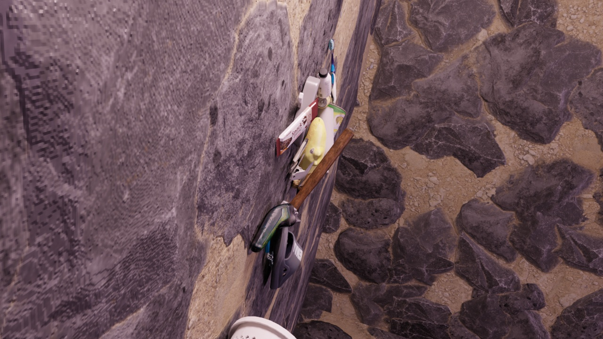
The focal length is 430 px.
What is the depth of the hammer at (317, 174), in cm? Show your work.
Opposite edges: (351, 130), (293, 206)
Real span across the line of sight: about 26.8 cm
Span in the image = sqrt((351 - 293)^2 + (206 - 130)^2) = 96 px
Depth = focal length * real span / span in the image = 430 * 26.8 / 96 = 120.0 cm
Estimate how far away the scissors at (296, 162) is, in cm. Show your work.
Opposite edges: (307, 138), (291, 180)
Real span across the line of sight: about 11.4 cm
Span in the image = sqrt((307 - 291)^2 + (180 - 138)^2) = 45 px
Depth = focal length * real span / span in the image = 430 * 11.4 / 45 = 108.9 cm
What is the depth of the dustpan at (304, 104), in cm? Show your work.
Opposite edges: (311, 76), (300, 145)
Real span across the line of sight: about 16.9 cm
Span in the image = sqrt((311 - 300)^2 + (145 - 76)^2) = 70 px
Depth = focal length * real span / span in the image = 430 * 16.9 / 70 = 103.8 cm
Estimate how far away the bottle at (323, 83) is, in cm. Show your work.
Opposite edges: (325, 68), (324, 98)
Real span across the line of sight: about 8.2 cm
Span in the image = sqrt((325 - 324)^2 + (98 - 68)^2) = 30 px
Depth = focal length * real span / span in the image = 430 * 8.2 / 30 = 117.5 cm
